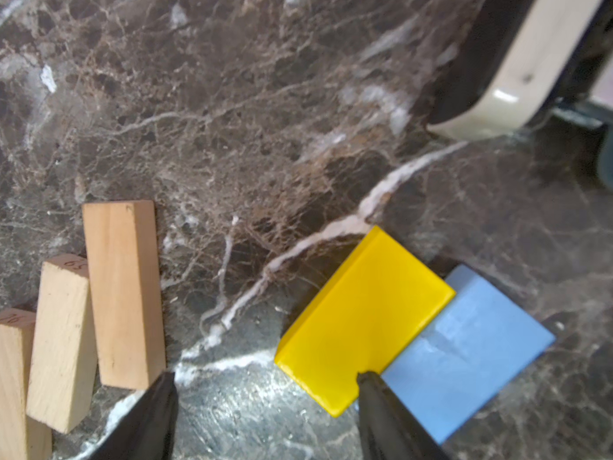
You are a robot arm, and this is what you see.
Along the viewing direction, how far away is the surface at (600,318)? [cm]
11.5 centimeters.
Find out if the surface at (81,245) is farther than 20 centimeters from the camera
No.
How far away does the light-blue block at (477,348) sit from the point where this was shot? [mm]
105 millimeters.
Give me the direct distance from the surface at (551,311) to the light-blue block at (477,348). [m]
0.033 meters.
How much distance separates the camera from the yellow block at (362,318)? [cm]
10.6 centimeters.
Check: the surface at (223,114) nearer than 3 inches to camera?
No.
